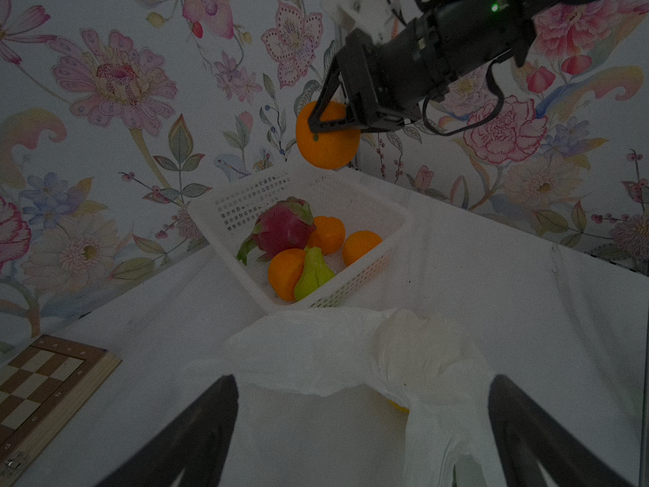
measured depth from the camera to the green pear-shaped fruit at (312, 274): 0.402 m
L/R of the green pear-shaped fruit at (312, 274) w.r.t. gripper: left
